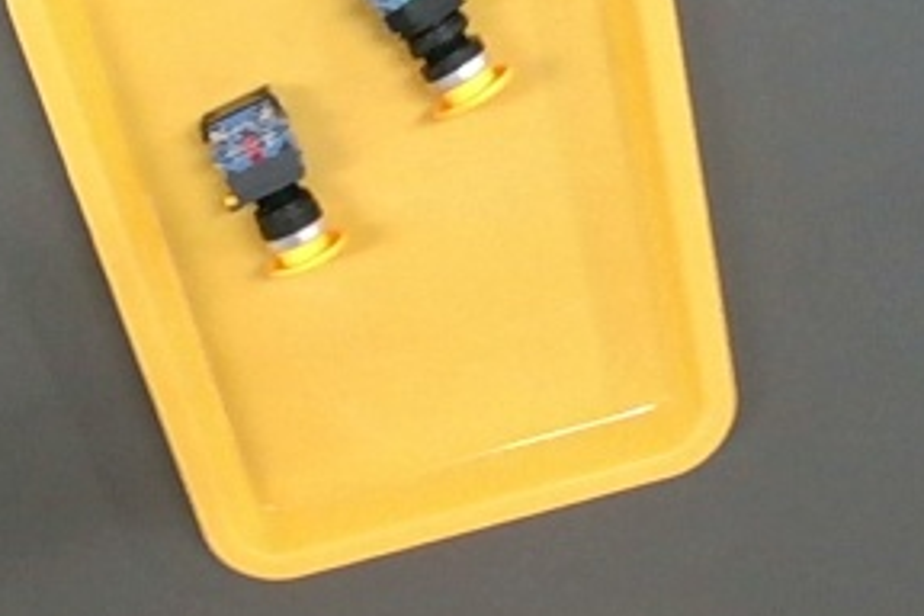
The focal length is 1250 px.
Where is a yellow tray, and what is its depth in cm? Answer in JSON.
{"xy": [479, 351], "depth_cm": 60.7}
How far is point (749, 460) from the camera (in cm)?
63.9
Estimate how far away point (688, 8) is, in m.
0.55
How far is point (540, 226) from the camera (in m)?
0.58
